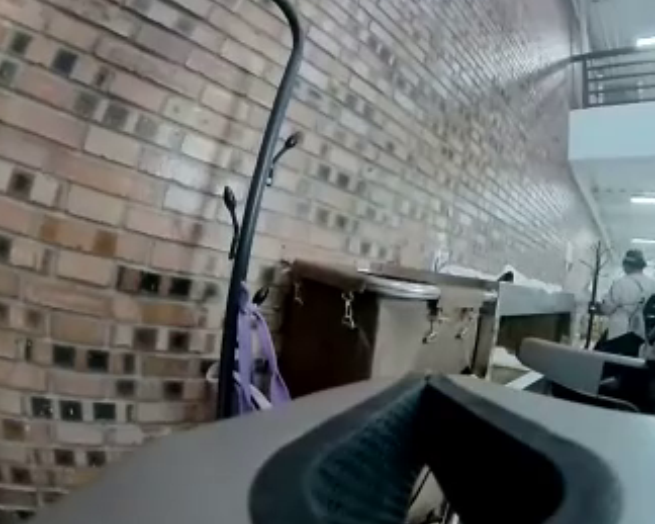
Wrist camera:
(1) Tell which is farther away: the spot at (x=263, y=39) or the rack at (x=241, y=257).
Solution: the spot at (x=263, y=39)
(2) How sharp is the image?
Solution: Somewhat blurry and hazy
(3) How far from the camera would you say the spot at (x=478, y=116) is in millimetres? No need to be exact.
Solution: 1328 mm
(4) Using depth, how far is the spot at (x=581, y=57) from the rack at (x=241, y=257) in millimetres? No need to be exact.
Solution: 4564 mm
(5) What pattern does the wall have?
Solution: The wall has rows of bricks in mixed light and dark tones.
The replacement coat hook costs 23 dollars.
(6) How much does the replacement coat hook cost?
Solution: 23 dollars
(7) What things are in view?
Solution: Brick wall, black stand, purple straps, brown box with metal clips, chair, person, railing
